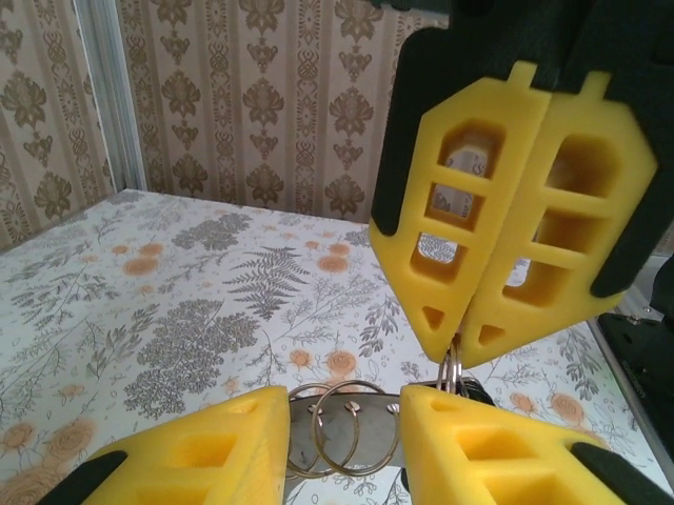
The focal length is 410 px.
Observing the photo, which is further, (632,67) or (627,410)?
(627,410)

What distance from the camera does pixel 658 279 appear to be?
13.65 inches

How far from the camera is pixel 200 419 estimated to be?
0.074m

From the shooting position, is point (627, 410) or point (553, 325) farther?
point (627, 410)

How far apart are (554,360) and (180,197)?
23.56 inches

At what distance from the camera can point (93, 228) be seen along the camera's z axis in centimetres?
57.7

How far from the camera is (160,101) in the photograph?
26.88 inches

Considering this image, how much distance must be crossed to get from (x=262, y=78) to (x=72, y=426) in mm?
521

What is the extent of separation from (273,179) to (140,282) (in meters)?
0.308

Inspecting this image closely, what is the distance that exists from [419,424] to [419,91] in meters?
0.060

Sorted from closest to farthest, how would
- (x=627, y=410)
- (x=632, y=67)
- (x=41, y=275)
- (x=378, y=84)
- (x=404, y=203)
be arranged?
(x=632, y=67)
(x=404, y=203)
(x=627, y=410)
(x=41, y=275)
(x=378, y=84)

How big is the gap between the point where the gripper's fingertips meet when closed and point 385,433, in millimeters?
19

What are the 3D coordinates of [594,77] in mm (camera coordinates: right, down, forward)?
(40, -28, 64)

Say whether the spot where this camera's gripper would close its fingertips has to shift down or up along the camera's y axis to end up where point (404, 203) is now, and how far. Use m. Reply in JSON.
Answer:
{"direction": "up", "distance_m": 0.044}

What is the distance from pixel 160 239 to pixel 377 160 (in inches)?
13.63

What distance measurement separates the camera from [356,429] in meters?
0.106

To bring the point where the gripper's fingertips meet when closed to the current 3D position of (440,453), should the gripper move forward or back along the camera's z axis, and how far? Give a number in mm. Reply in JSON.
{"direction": "back", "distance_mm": 30}

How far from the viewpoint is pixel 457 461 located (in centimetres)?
6.0

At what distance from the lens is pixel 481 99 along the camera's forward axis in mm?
70

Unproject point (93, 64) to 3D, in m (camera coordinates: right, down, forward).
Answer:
(-0.390, -0.297, 0.640)

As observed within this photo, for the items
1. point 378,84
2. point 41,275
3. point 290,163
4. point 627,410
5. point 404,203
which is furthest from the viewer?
point 290,163

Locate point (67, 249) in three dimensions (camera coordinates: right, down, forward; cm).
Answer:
(-35.2, -0.4, 52.5)

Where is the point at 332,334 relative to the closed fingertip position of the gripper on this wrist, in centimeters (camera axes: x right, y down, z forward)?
(-1.0, 4.9, 32.8)

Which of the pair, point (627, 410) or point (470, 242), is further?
point (627, 410)

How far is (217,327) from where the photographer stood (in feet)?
1.371

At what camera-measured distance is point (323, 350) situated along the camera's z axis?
399mm
